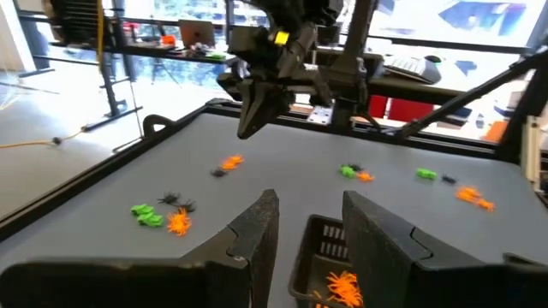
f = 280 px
Can you measure the spot at pixel (103, 74) to the spot at pixel (259, 103)? (in mm) Answer in JSON. Answer: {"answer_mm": 2690}
What is the Euclidean distance between the spot at pixel (315, 155) and the spot at pixel (126, 186)? (in mm) Answer in JSON. Answer: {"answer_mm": 357}
Give me the depth of the spot at pixel (162, 36). (in mm) Answer in JSON. Answer: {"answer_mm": 2256}
Give an estimate of the distance between the spot at pixel (283, 49) and the spot at pixel (162, 36). (in mm) Answer in JSON. Answer: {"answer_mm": 2267}
How much distance separates the camera from the spot at pixel (315, 155)? (in mm) Answer in JSON. Answer: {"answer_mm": 585}
Tell me how far into the scene the spot at pixel (126, 186) sits, measured from the camera. (in mm) Answer in JSON. Answer: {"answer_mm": 450}
